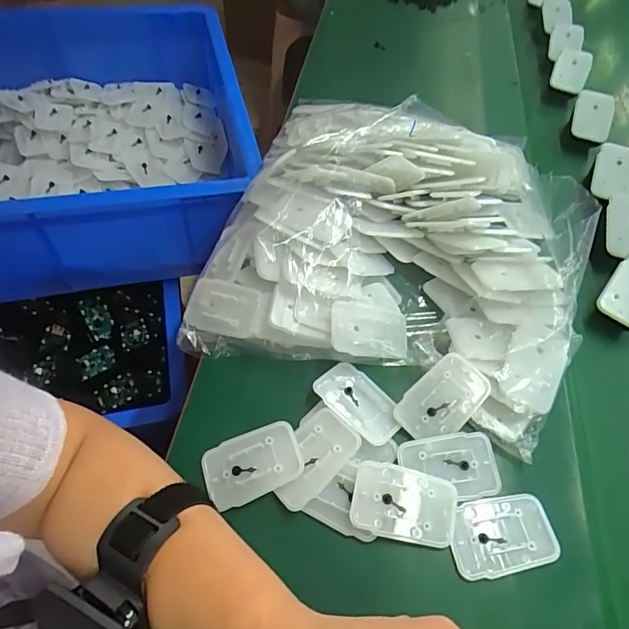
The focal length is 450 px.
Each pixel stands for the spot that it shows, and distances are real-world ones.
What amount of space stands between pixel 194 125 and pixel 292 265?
1.130 ft

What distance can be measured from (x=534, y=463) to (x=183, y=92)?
620 millimetres

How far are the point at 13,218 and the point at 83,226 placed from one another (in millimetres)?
58

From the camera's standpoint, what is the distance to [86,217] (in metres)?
0.44

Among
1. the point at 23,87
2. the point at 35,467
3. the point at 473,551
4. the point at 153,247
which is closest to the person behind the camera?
the point at 35,467

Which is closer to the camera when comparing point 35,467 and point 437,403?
point 35,467

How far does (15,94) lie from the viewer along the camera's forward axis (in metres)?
0.58

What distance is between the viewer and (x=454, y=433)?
0.33 meters

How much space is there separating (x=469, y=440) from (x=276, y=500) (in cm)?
14.4

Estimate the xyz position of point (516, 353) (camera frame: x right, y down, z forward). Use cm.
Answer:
(15.1, 2.9, 34.0)

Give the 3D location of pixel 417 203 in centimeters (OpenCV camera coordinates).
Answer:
(9.5, -10.2, 41.9)

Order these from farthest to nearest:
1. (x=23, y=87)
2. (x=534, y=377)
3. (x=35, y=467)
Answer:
(x=23, y=87) → (x=534, y=377) → (x=35, y=467)

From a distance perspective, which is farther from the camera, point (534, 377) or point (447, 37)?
point (447, 37)

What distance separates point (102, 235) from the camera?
1.548ft

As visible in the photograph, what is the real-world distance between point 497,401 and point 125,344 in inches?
15.59

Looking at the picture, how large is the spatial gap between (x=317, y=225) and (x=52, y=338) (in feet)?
1.12

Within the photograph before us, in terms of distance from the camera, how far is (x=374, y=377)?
14.56 inches

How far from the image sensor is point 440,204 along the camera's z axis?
407 millimetres

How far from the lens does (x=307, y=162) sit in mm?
416

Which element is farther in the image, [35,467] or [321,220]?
[321,220]

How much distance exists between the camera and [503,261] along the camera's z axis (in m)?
0.39

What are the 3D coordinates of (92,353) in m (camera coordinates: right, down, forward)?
(-0.255, 0.044, 0.524)

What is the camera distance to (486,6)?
0.67m
